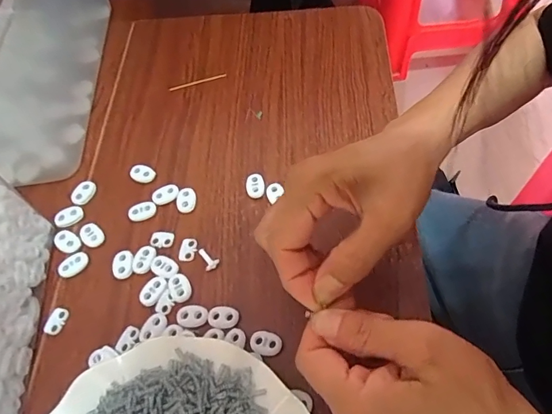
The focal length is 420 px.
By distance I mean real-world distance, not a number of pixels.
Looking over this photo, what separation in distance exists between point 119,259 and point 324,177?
210 millimetres

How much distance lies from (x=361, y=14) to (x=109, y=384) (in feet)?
1.383

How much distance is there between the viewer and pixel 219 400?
0.292m

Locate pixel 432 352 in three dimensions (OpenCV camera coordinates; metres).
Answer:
(0.077, 0.071, 0.205)

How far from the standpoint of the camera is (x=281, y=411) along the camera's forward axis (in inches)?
11.23

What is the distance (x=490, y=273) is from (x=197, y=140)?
33.0cm

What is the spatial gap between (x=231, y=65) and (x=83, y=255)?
231 millimetres

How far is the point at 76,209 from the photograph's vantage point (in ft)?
1.289

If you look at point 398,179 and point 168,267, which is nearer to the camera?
point 398,179

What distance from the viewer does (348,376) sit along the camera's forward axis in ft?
0.711

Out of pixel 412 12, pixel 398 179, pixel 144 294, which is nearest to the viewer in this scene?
pixel 398 179

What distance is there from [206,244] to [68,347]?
119mm

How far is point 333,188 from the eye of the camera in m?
0.230

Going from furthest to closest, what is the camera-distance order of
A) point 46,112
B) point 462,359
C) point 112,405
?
1. point 46,112
2. point 112,405
3. point 462,359

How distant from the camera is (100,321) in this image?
35.7 cm

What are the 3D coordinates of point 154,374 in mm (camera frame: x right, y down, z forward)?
(-78, 109, 308)

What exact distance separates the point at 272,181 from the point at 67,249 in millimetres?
174

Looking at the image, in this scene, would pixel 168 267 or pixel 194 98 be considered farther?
pixel 194 98

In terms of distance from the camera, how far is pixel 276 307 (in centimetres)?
33.5

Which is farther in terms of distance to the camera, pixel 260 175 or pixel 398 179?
pixel 260 175

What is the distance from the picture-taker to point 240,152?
1.316 ft

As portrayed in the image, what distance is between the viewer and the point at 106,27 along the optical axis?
1.636 feet

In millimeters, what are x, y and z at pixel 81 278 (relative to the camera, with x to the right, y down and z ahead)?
(-152, 55, 374)
